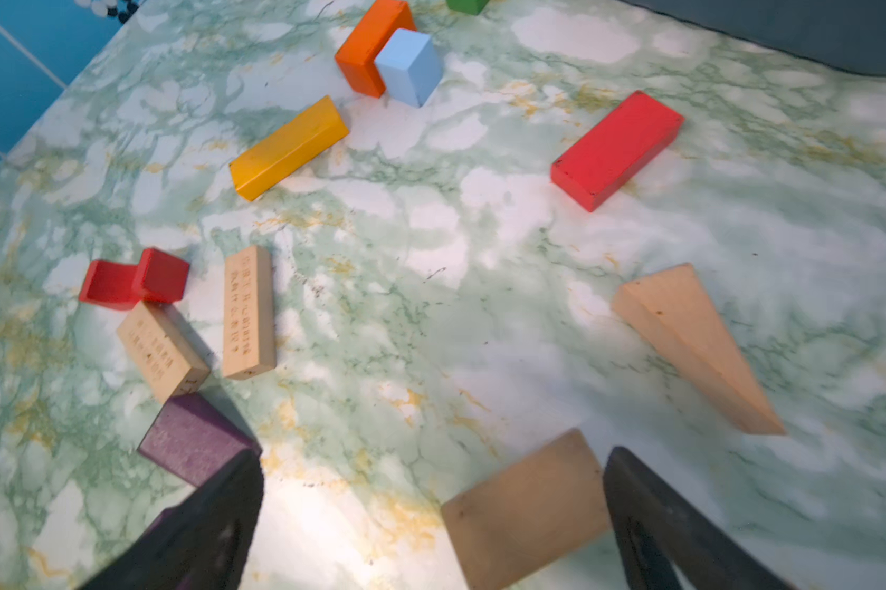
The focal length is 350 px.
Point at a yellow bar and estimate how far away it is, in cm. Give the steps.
Pixel: (314, 132)
Endpoints: (235, 185), (338, 113)
Size in the image = sqrt((338 - 235)^2 + (185 - 113)^2) = 126 px
True size ≈ 8.9 cm
Depth = focal length * true size / size in the image = 350 * 8.9 / 126 = 24.7 cm
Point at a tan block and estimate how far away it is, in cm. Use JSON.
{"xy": [173, 369], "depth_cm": 21.3}
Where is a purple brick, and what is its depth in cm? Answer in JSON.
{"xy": [190, 441], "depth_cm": 18.7}
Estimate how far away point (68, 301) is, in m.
0.29
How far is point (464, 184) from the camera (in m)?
0.22
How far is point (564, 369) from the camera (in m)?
0.16
